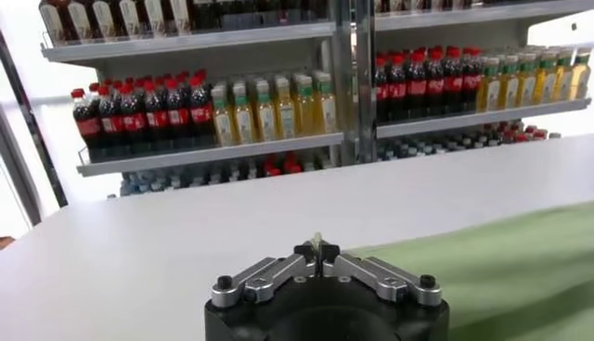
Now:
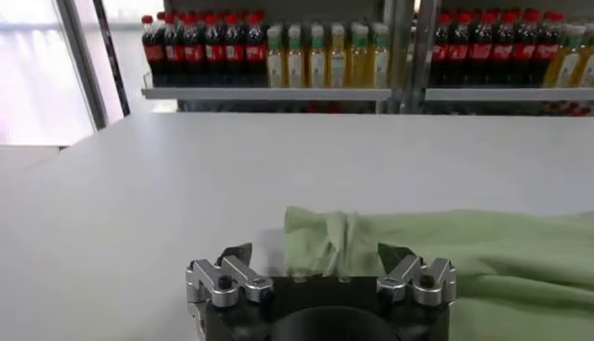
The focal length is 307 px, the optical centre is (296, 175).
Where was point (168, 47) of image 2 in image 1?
[104, 119]
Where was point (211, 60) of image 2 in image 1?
[154, 127]
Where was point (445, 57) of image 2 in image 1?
[388, 96]
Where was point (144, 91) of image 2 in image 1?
[80, 168]
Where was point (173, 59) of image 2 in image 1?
[111, 131]
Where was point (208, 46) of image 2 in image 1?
[149, 114]
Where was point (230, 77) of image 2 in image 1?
[177, 141]
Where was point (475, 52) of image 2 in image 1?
[413, 88]
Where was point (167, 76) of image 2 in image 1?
[106, 149]
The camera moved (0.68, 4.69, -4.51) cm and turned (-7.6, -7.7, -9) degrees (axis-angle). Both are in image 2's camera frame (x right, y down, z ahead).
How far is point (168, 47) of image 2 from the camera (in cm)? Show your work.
In image 1: (104, 119)
Lens distortion: small
Without the rotation = (104, 119) rotated by (7.6, 7.7, 9) degrees = (165, 55)
Parallax in y = 55 - 47 = 8 px, too small to triangulate
Estimated depth: about 103.7 cm
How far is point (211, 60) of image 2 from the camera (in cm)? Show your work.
In image 1: (154, 127)
Lens distortion: small
Without the rotation = (154, 127) rotated by (7.6, 7.7, 9) degrees = (210, 69)
Parallax in y = 69 - 60 = 9 px, too small to triangulate
Estimated depth: about 105.0 cm
